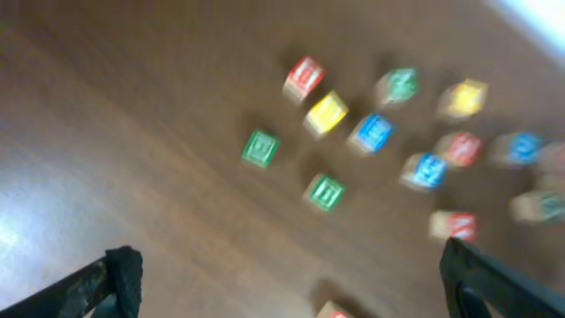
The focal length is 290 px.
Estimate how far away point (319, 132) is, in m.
0.346
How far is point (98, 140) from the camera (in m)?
0.320
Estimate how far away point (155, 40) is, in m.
0.333
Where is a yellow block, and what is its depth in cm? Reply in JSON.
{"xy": [470, 92], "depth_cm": 33.9}
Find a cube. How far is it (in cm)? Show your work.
Position in the image: (306, 74)
Edges: (292, 69), (312, 88)
Size in pixels = sqrt((312 - 292)^2 + (88 - 69)^2) = 28 px
Real size ≈ 3.1 cm
Depth = focal length * real size / size in pixels = 290 * 3.1 / 28 = 32.1 cm
